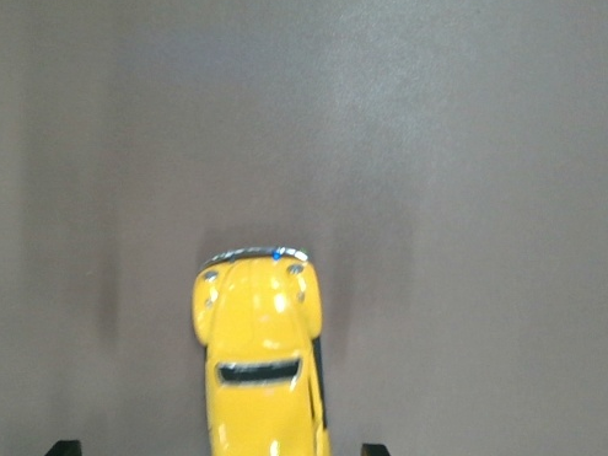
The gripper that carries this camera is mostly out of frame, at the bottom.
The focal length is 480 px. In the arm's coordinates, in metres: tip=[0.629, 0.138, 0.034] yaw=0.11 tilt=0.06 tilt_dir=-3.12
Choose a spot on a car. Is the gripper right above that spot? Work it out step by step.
Car: at (263, 396)
Where the gripper would land: (226, 454)
Gap right in the image ≈ 0.014 m
Gap up in the image ≈ 0.023 m
Image right, in the arm's axes = (cos(yaw), sin(yaw)) = (cos(0.11), sin(0.11)) = (0.994, 0.110)
Image up, in the arm's axes = (-sin(yaw), cos(yaw)) = (-0.110, 0.994)
Move = gap right × image right + gap up × image up = 0.014 × (0.994, 0.110) + 0.023 × (-0.110, 0.994) = (0.011, 0.024) m
Target = tip + move = (0.629, 0.138) + (0.011, 0.024) = (0.640, 0.162) m
Distance to move = √(0.011² + 0.024²) = 0.026 m
Lined up (within 0.02 m)? 0.026 ≥ 0.02, so no
